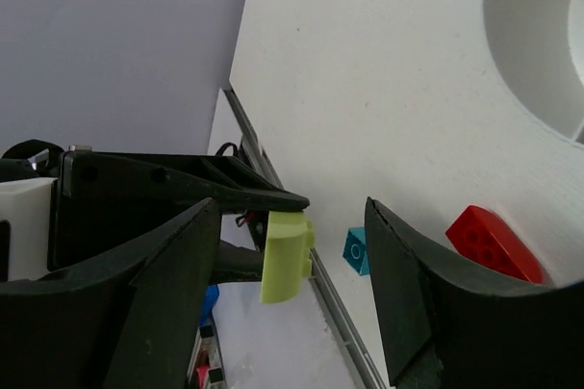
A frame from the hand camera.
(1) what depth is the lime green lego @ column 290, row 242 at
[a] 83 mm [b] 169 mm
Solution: b
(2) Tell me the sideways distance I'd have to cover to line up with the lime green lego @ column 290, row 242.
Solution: left: 2 mm
